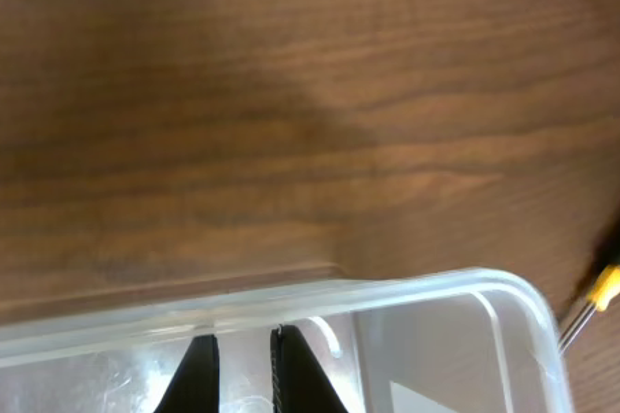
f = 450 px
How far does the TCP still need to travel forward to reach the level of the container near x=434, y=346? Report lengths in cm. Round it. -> It's 8 cm.
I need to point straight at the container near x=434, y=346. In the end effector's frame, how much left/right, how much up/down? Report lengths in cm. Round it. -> Move 8 cm right and 8 cm down.
